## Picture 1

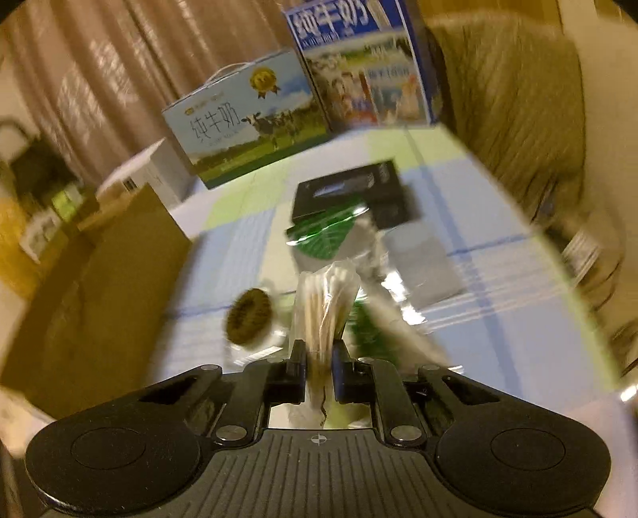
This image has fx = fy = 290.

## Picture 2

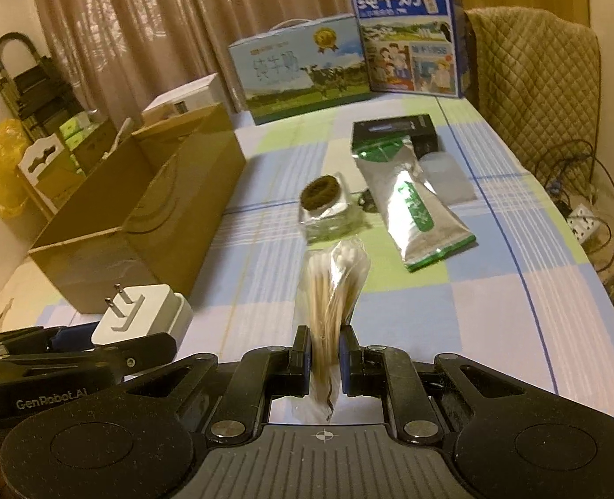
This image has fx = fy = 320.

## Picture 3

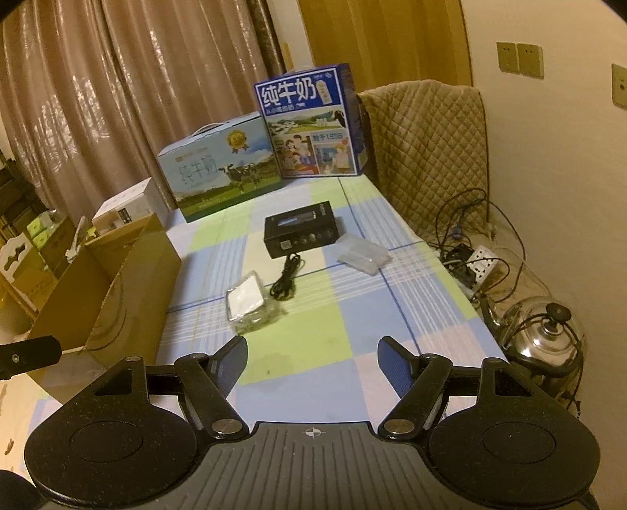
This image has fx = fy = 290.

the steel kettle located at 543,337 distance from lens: 41.2 cm
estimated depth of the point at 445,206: 86.0 cm
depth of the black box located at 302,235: 49.1 cm
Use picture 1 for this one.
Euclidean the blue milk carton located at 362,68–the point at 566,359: 51.2 cm
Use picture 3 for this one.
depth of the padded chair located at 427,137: 73.6 cm
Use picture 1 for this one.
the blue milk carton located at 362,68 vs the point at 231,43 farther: The point at 231,43
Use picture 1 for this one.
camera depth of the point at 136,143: 135.0 cm
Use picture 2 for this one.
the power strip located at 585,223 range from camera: 56.4 cm
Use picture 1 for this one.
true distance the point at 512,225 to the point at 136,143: 179.5 cm
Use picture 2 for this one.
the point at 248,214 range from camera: 47.1 cm
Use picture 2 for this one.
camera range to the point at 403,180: 34.9 cm
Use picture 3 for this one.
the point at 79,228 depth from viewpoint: 106.4 cm
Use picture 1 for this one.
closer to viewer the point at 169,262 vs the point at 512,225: The point at 512,225
